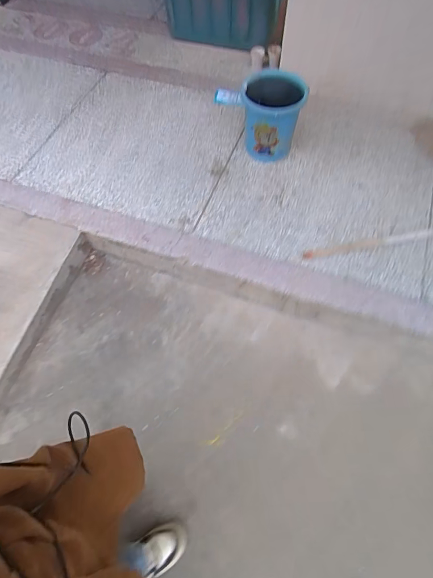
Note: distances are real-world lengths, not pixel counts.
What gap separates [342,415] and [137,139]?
1330mm

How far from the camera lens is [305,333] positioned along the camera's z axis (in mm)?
1204

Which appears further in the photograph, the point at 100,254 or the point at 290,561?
the point at 100,254

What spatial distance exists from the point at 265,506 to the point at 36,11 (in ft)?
8.882

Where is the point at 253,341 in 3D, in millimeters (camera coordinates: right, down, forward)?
(127, 180, 1239)

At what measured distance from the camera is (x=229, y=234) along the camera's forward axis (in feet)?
4.320

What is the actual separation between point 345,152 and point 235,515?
1.354 metres

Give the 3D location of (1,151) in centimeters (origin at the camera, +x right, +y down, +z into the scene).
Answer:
(-91.2, -58.4, 151.7)

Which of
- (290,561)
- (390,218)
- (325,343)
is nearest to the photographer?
(290,561)

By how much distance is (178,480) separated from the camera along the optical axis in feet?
3.439

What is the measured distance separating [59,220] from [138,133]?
0.523 meters

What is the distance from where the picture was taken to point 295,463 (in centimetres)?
103.2

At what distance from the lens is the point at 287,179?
1386 mm

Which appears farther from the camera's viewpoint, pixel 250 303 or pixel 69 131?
pixel 69 131

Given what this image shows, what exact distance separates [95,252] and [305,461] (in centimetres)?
103.0

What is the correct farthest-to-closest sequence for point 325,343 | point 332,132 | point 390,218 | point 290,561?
point 332,132 > point 390,218 > point 325,343 > point 290,561

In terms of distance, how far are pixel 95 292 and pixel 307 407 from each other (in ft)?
2.818

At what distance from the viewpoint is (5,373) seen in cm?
112.1

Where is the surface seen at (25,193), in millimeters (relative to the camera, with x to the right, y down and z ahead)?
(-755, -376, 1414)

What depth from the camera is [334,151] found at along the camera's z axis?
4.844 ft

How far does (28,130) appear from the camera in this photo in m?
1.586

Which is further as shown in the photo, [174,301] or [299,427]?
[174,301]

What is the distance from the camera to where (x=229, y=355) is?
123.0 cm
